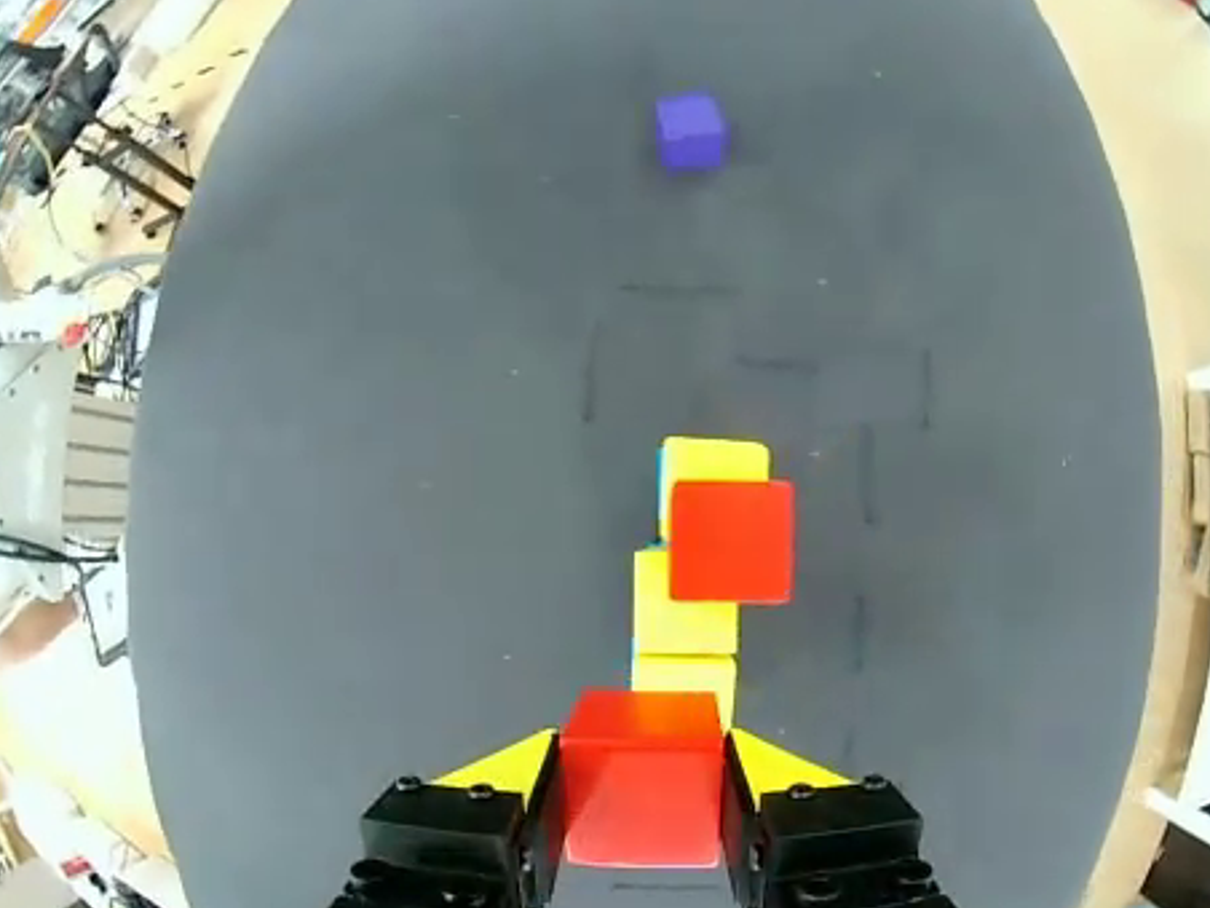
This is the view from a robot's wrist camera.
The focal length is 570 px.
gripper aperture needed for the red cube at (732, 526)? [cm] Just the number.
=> 3.0
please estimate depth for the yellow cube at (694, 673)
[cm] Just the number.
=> 16.5
